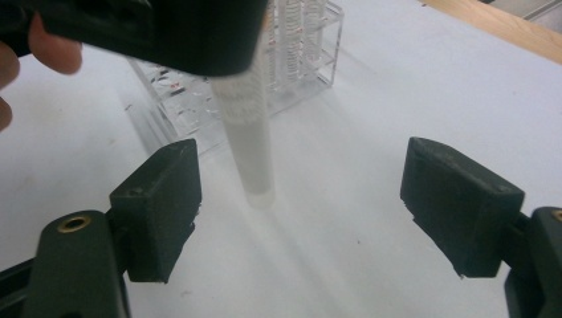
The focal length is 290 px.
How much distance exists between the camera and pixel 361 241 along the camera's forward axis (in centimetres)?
18.8

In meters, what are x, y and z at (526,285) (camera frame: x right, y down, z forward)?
(0.055, 0.028, 0.064)

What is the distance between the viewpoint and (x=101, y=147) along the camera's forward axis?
242 mm

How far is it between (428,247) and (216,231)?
13.9 centimetres

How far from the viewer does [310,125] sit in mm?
248

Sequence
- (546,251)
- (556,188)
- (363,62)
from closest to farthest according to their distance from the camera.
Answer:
(546,251)
(556,188)
(363,62)

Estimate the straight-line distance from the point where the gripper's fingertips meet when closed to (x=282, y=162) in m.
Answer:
0.12

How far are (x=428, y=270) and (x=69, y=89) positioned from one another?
0.35m

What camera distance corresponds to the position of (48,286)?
5.0 cm

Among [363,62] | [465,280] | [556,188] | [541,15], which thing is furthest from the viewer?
[541,15]

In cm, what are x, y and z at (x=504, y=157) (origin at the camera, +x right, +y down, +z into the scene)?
(17.4, -0.1, 22.2)

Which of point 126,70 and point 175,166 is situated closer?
point 175,166

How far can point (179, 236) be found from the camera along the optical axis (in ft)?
0.27

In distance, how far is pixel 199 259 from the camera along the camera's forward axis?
185 millimetres

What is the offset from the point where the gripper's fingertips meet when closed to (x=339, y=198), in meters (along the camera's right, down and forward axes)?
(0.034, 0.022, 0.095)

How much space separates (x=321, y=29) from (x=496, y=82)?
181 mm

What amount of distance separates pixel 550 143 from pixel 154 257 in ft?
0.97

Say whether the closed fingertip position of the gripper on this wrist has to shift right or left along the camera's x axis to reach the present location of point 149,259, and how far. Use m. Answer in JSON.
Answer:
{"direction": "left", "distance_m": 0.041}

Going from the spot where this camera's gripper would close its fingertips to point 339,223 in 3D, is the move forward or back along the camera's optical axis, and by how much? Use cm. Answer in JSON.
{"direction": "forward", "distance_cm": 8.4}

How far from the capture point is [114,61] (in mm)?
311

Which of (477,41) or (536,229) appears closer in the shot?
(536,229)

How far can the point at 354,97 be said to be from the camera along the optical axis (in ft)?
0.88

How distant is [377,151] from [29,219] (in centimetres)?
26.3

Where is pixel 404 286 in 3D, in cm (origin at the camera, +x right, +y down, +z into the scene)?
(7.4, 7.7, 17.1)

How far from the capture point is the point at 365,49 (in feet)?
1.01

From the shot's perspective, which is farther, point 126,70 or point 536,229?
point 126,70

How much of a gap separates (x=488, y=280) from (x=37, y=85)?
417 mm
